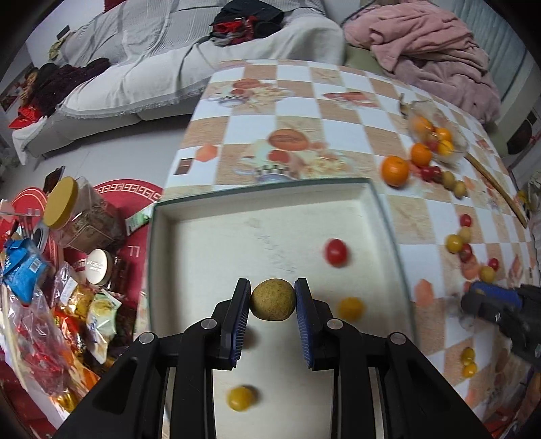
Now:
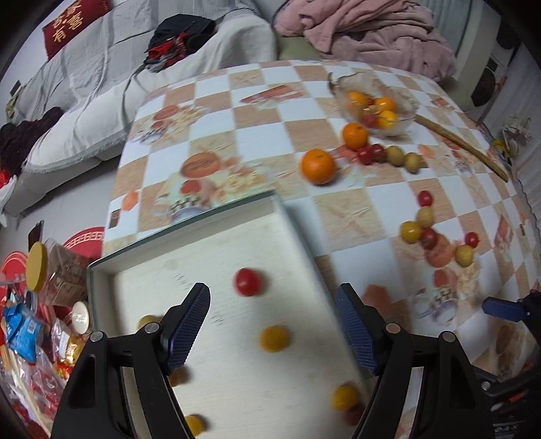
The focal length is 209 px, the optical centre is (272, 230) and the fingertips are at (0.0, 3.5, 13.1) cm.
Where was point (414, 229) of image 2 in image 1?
[457, 241]
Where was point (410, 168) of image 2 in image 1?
[456, 193]
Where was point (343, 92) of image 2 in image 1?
[415, 114]
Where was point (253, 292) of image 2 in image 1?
[339, 262]
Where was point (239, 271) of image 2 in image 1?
[332, 240]
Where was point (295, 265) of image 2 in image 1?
[372, 248]
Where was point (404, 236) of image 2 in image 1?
[448, 246]
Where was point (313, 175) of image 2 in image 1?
[392, 176]
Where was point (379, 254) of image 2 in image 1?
[430, 256]
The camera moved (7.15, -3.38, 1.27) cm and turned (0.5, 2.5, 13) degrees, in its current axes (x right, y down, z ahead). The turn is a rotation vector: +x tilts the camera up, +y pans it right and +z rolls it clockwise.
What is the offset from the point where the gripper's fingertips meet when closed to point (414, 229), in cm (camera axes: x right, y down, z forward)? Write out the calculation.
In image 1: (457, 241)
Lens distortion: too large to triangulate
Depth by eye ≈ 17.5 cm
Right of the camera ≈ 14.3 cm
Down from the camera ≈ -0.2 cm
From the fingertips = (right, down, depth) − fingertips = (14.3, -0.2, 17.5) − (0.0, 3.5, 13.1) = (14.3, -3.7, 4.4) cm
Between the fingers? no
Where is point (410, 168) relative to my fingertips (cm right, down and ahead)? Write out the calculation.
In image 1: (456, 193)
Lens distortion: too large to triangulate
Depth by eye ≈ 21.6 cm
Right of the camera ≈ 17.6 cm
Down from the camera ≈ -8.0 cm
From the fingertips = (right, down, depth) − fingertips = (17.6, -8.0, 21.6) − (0.0, 3.5, 13.1) = (17.6, -11.5, 8.5) cm
Between the fingers? no
